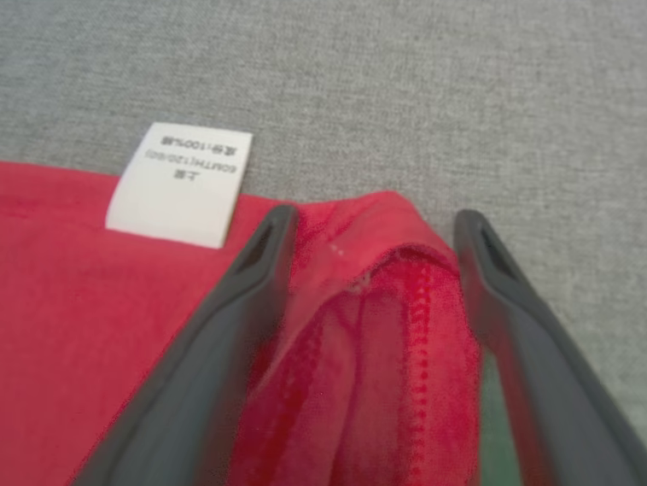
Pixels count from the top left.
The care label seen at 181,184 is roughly 2.9 cm across.
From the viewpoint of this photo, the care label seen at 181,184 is 9.9 cm away.
